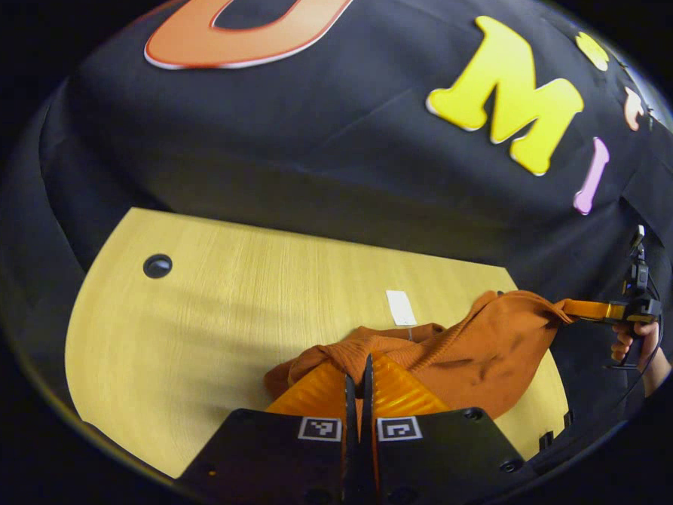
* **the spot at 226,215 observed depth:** 17 inches.
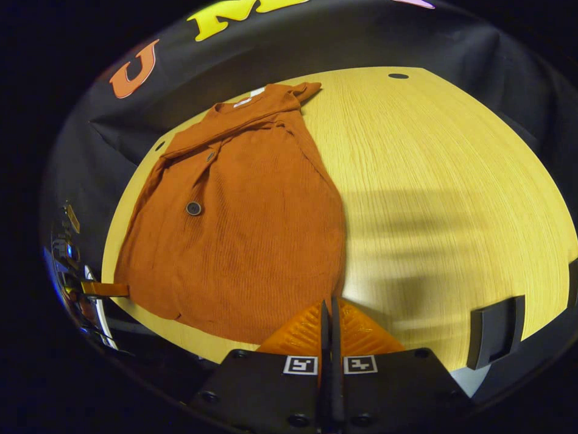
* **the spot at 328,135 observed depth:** 10 inches.
